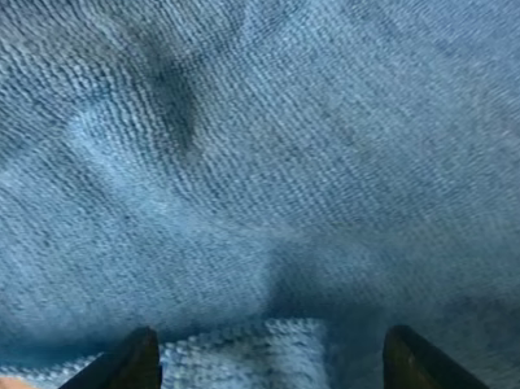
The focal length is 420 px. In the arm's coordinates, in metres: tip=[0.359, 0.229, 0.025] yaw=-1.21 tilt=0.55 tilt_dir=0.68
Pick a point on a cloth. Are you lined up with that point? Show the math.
Cloth: pixel (326, 154)
Spot straight below the gripper: (283, 333)
Gap right in the image ≈ 0.012 m
Gap up in the image ≈ 0.052 m
Image right, in the arm's axes = (cos(yaw), sin(yaw)) = (cos(-1.21), sin(-1.21)) = (0.353, -0.936)
Image up, in the arm's axes = (-sin(yaw), cos(yaw)) = (0.936, 0.353)
Move = gap right · image right + gap up · image up = 0.012 · (0.353, -0.936) + 0.052 · (0.936, 0.353) = (0.053, 0.007) m
Target = tip + move = (0.359, 0.229) + (0.053, 0.007) = (0.412, 0.236) m
Length of the move = √(0.053² + 0.007²) = 0.053 m
Lined up (within 0.02 m)? 0.053 ≥ 0.02, so no
